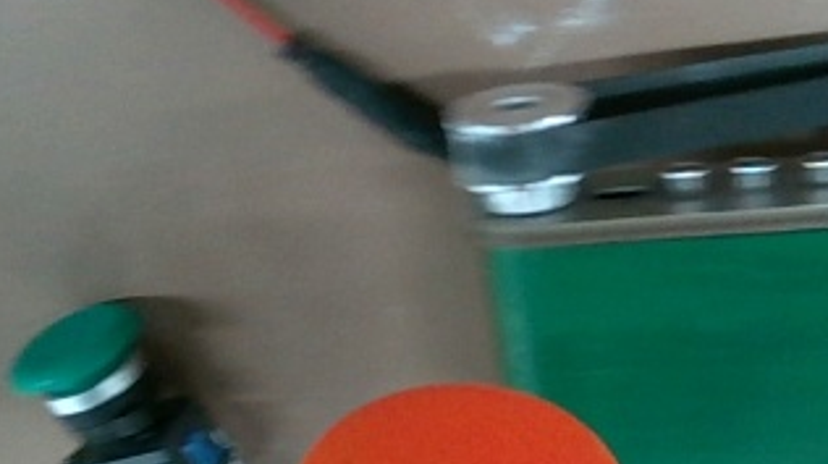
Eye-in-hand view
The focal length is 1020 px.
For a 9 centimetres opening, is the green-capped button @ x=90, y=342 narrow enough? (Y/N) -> Y
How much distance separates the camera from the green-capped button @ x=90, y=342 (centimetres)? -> 29.4 centimetres
